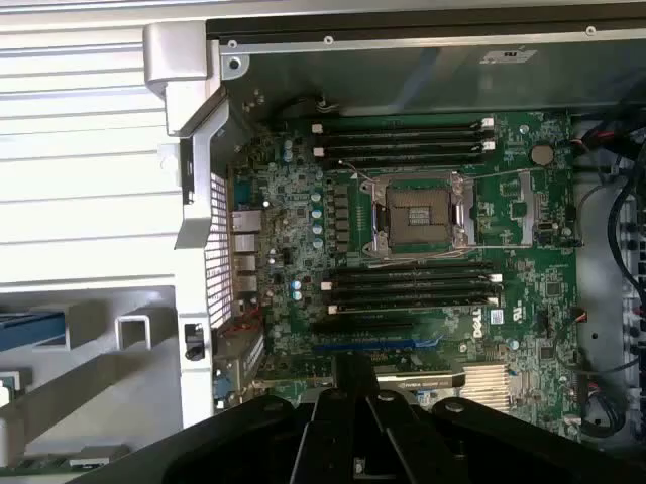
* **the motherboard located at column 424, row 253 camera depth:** 35.8 centimeters.
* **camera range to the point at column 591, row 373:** 36.1 centimeters.
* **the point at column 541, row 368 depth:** 36.3 centimeters.
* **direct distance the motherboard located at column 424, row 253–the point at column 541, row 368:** 15.3 centimeters.
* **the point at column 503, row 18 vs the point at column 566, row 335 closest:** The point at column 503, row 18.
